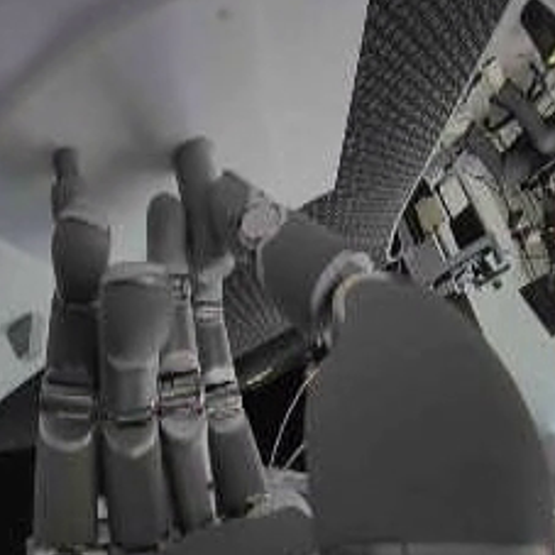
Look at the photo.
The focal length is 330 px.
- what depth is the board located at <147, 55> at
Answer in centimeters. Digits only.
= 8.6
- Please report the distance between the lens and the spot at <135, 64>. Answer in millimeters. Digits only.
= 86
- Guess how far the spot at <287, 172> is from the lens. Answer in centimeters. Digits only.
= 19.0
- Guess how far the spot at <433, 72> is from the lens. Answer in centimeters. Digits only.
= 17.4
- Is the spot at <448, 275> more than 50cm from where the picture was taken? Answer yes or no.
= Yes.
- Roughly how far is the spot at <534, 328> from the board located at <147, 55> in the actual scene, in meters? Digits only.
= 4.159
